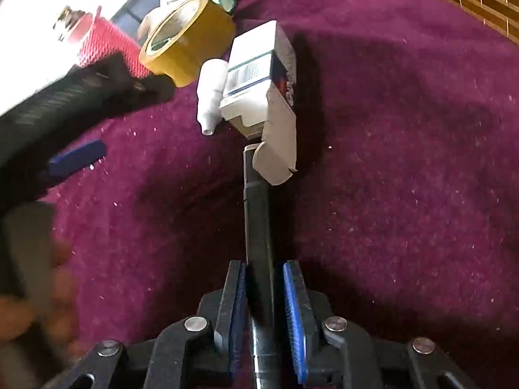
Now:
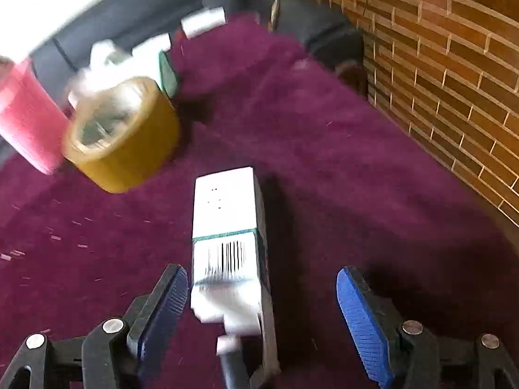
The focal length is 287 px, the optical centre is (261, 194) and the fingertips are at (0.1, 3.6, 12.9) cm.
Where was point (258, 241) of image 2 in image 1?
[274, 59]
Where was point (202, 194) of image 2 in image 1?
[237, 45]
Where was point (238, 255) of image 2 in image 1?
[254, 70]
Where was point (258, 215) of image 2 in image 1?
[278, 46]
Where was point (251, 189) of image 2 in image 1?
[270, 31]
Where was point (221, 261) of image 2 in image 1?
[244, 78]
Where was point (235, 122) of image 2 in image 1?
[277, 13]
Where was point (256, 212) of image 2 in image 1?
[276, 43]
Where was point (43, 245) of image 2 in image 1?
[124, 143]
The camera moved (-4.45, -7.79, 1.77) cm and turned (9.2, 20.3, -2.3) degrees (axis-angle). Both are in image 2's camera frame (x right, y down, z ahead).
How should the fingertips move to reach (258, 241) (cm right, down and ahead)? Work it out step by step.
In image 1: (274, 59)
Lens distortion: too large to triangulate
Depth by eye ≈ 14.1 cm
Right of the camera = (x - centre x) × depth / focal length = (258 - 261) × 14.1 / 287 = -0.1 cm
Down from the camera = (y - centre y) × depth / focal length = (241 - 194) × 14.1 / 287 = 2.3 cm
From the fingertips = (right, down, depth) - fingertips = (-0.1, 2.3, 14.1) - (0.1, 3.6, 12.9) = (-0.2, -1.3, 1.2) cm
Is that point where the fingertips would close? maybe
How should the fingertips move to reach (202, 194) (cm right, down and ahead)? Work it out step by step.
In image 1: (237, 45)
Lens distortion: too large to triangulate
Depth by eye ≈ 16.3 cm
Right of the camera = (x - centre x) × depth / focal length = (202 - 261) × 16.3 / 287 = -3.4 cm
Down from the camera = (y - centre y) × depth / focal length = (194 - 194) × 16.3 / 287 = 0.0 cm
From the fingertips = (right, down, depth) - fingertips = (-3.4, 0.0, 16.3) - (0.1, 3.6, 12.9) = (-3.5, -3.6, 3.4) cm
Is that point where the fingertips would close? no
